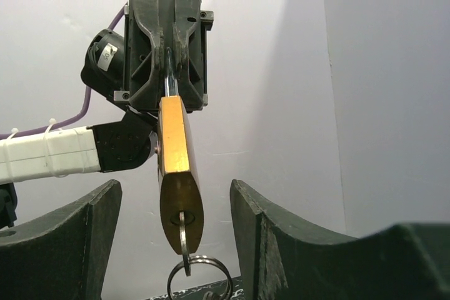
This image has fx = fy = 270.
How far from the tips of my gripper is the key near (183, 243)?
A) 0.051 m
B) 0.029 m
A
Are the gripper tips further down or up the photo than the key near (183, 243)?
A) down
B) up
B
